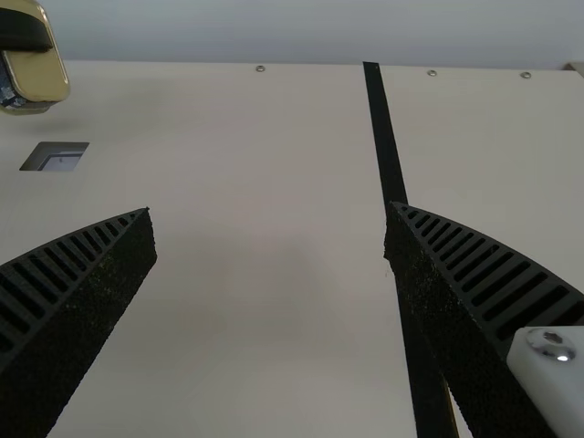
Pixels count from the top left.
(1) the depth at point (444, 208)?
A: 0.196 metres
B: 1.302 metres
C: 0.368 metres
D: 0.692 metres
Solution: C
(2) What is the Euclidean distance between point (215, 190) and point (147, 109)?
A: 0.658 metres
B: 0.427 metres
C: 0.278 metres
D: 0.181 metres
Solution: D
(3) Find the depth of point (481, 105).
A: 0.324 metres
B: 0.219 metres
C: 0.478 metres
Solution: C
